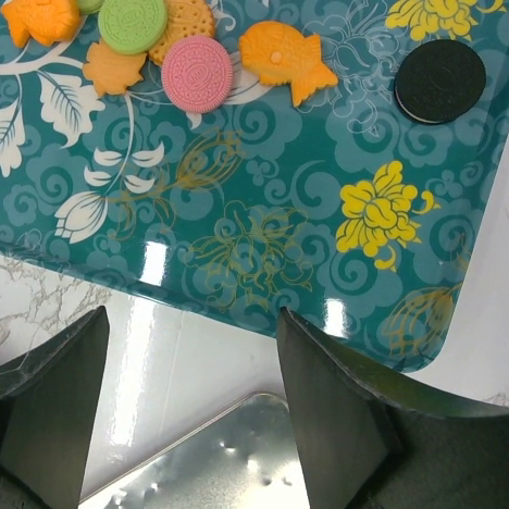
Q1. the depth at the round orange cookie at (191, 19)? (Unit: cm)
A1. 26.2 cm.

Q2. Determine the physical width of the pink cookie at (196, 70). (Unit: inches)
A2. 1.7 in.

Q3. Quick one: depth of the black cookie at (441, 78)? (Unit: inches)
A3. 9.3 in.

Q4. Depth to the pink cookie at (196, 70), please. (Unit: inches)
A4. 10.2 in.

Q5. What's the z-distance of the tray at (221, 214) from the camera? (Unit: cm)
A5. 27.2 cm.

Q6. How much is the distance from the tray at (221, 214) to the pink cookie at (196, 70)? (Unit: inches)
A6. 3.5 in.

